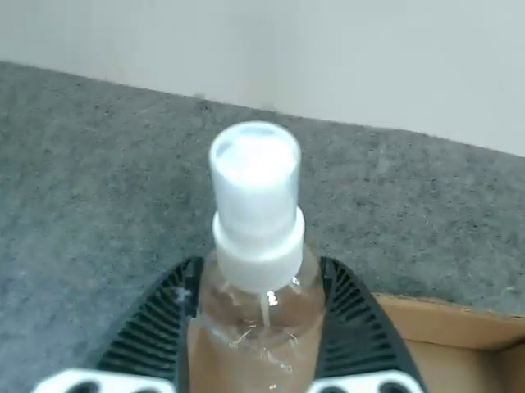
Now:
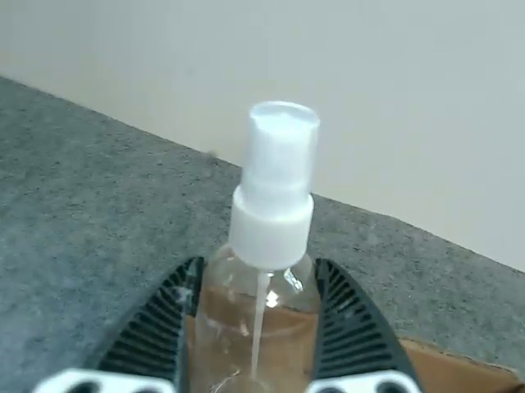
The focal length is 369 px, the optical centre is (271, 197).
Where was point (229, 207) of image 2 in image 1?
hidden
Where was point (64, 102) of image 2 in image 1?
[33, 71]
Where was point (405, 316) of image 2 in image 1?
[423, 246]
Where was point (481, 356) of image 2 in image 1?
[503, 275]
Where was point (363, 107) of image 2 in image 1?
[351, 16]
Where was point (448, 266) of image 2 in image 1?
[468, 178]
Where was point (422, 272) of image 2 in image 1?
[439, 191]
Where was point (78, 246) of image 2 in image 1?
[91, 242]
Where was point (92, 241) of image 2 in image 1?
[103, 234]
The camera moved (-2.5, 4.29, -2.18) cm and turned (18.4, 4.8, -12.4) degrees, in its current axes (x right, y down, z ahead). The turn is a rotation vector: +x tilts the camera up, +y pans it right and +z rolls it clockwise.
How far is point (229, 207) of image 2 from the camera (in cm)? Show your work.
Same point in image 1: hidden, so can't triangulate
Depth by eye ≈ 28.8 cm
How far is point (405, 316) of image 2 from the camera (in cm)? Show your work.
Same point in image 1: (423, 246)
Lens distortion: small
With the camera's turn undone = (423, 246) rotated by (-18.4, -4.8, 12.4) degrees = (375, 405)
Disparity in y = 405 − 316 = 89 px
Pixels from centre = 405 − 197 = 208 px
Depth = (focal length × move down − pixels from centre × move ahead) ÷ disparity = (369 × 4.29 − 208 × (-2.18)) ÷ 89 = (1583.01 − (-453.44)) ÷ 89 = 2036.45 ÷ 89 = 22.9 cm
